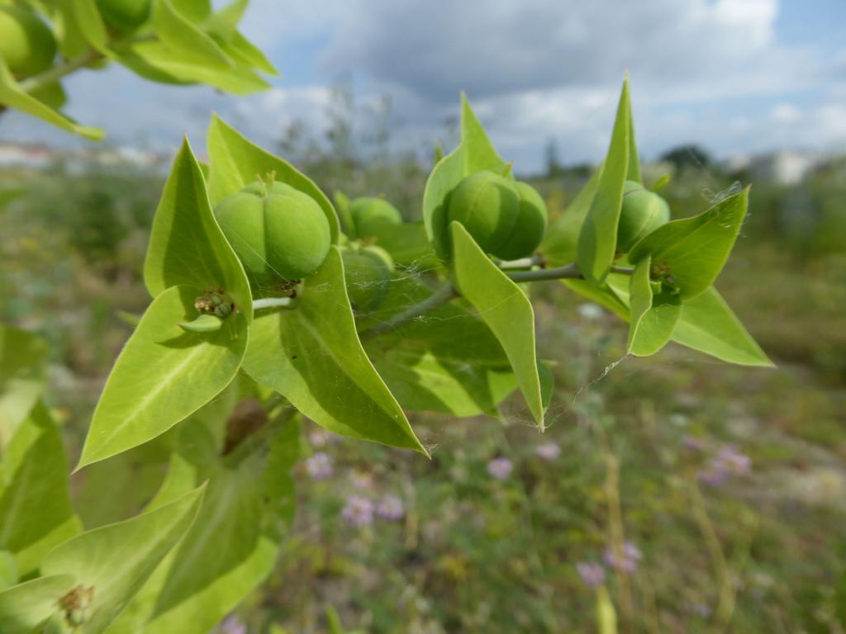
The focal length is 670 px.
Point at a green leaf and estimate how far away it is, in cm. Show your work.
Position in the image: (326, 363)
Endpoints: (287, 309), (425, 453)
Size in pixels = √((425 - 287)² + (453 - 309)²) = 199 px
Actual size ≈ 2.2 cm
Distance from the camera = focal length · actual size / size in pixels = 670 · 2.2 / 199 = 7.4 cm
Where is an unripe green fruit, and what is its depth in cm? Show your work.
Position in the image: (274, 234)
Endpoints: (228, 196), (316, 269)
Size in pixels = √((316 - 228)² + (269 - 196)²) = 114 px
Actual size ≈ 1.3 cm
Distance from the camera = focal length · actual size / size in pixels = 670 · 1.3 / 114 = 7.6 cm
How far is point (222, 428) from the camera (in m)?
0.104
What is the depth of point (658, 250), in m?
0.082
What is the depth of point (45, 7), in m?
0.110
